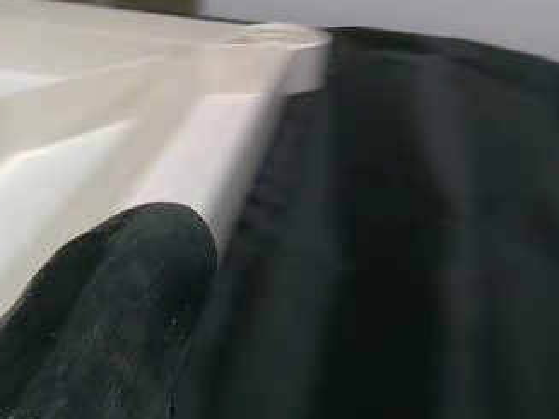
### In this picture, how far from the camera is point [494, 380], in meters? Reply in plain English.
Looking through the camera, point [494, 380] is about 0.266 m away.

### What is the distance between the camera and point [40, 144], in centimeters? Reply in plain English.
Point [40, 144] appears at a camera distance of 38.2 cm.

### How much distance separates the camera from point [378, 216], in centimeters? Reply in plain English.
The camera is separated from point [378, 216] by 36.3 cm.

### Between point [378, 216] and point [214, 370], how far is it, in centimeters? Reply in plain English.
Straight-line distance, point [214, 370] to point [378, 216]: 13.6 cm.

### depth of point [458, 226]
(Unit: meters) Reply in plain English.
The distance between the lens and point [458, 226] is 0.358 m.

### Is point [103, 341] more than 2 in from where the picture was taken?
Yep

